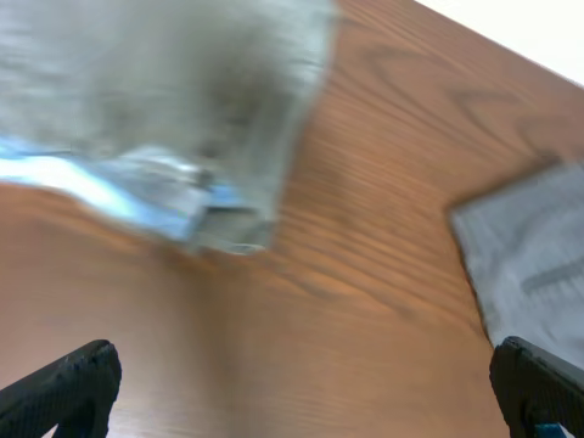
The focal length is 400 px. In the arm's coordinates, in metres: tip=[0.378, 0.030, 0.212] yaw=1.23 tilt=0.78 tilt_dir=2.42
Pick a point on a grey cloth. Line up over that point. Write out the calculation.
Grey cloth: pixel (580, 275)
Going straight down, the gripper lands at: (201, 334)
Error right in the image ≈ 0.359 m
Error up in the image ≈ 0.057 m
Image right, in the arm's axes = (cos(yaw), sin(yaw)) = (cos(1.23), sin(1.23)) = (0.334, 0.942)
Image up, in the arm's axes = (-sin(yaw), cos(yaw)) = (-0.942, 0.334)
Move = error right · image right + error up · image up = 0.359 · (0.334, 0.942) + 0.057 · (-0.942, 0.334) = (0.066, 0.357) m
New position = tip + move = (0.378, 0.030) + (0.066, 0.357) = (0.444, 0.387) m
Length of the move = √(0.066² + 0.357²) = 0.363 m
Lined up to begin with (within 0.02 m)? 0.363 ≥ 0.02, so no
